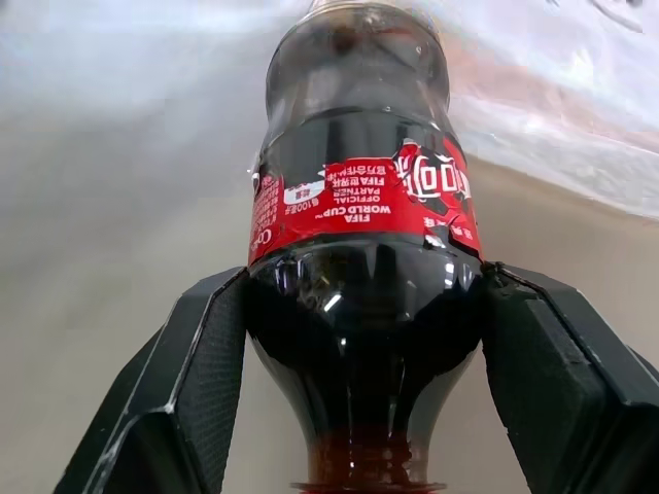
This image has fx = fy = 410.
**How far does the point at (311, 212) lie from the point of view of this shot?**
Its depth is about 8.5 cm.

**From this vantage point, how far off is the cola bottle seen at (360, 257)?**
Looks like 7.7 cm.

**What's the distance between the point at (311, 212) and the cola bottle seen at (360, 257)?**
1.5 cm

**Along the viewing direction, how far away is the point at (349, 67)?**
About 10.3 cm from the camera.

**What distance is the point at (284, 237) from the camera at?**
The point at (284, 237) sits about 8.6 cm away.

